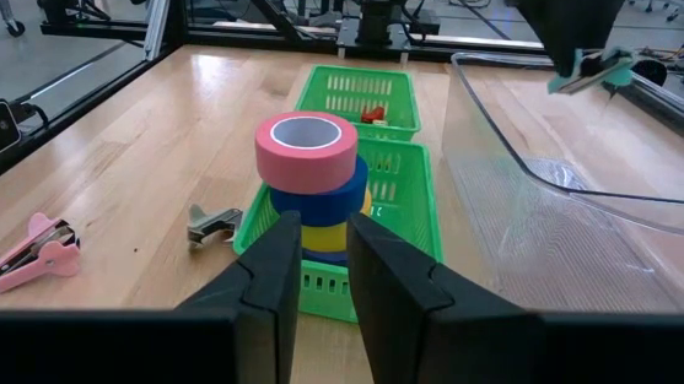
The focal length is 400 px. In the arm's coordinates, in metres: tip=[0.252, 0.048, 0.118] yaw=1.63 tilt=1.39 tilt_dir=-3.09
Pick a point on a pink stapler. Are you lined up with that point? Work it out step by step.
Pink stapler: at (32, 253)
Spot straight below the gripper: below the image
Offset right in the image ≈ -0.181 m
Offset up in the image ≈ 0.111 m
Image right, in the arm's axes = (cos(yaw), sin(yaw)) = (cos(1.63), sin(1.63)) = (-0.059, 0.998)
Image up, in the arm's axes = (-sin(yaw), cos(yaw)) = (-0.998, -0.059)
Move = offset right * image right + offset up * image up = -0.181 * (-0.059, 0.998) + 0.111 * (-0.998, -0.059) = (-0.100, -0.187) m
New position = tip + move = (0.252, 0.048) + (-0.100, -0.187) = (0.152, -0.139) m
Length of the move = sqrt((-0.100)^2 + (-0.187)^2) = 0.212 m
Lined up (within 0.02 m)? 0.212 >= 0.02, so no
